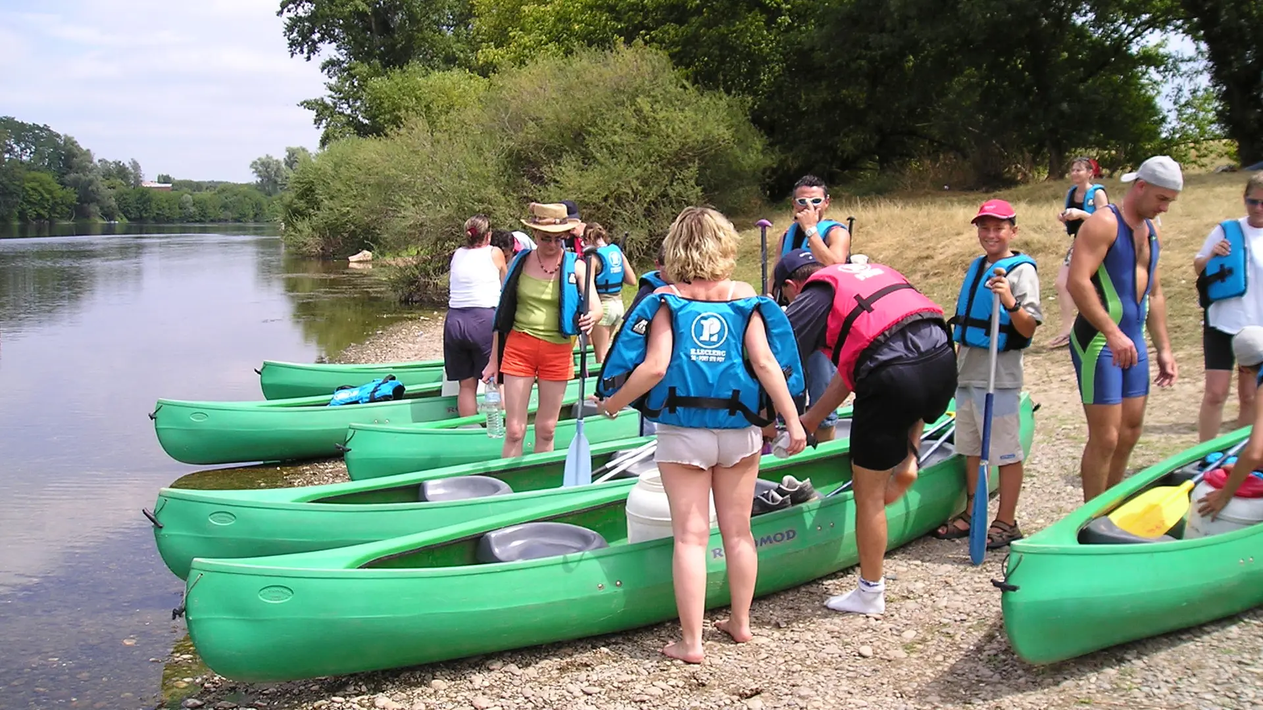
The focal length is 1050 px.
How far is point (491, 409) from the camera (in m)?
6.949
